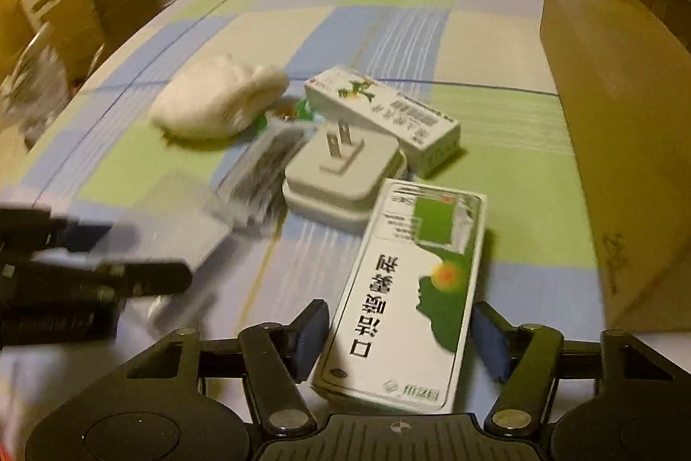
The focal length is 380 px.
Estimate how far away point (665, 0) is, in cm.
28.6
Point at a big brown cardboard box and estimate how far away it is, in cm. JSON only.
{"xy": [684, 92], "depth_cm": 10.7}
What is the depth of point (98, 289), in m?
0.11
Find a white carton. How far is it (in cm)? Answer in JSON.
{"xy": [396, 340], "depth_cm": 12.4}
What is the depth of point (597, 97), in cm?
20.6
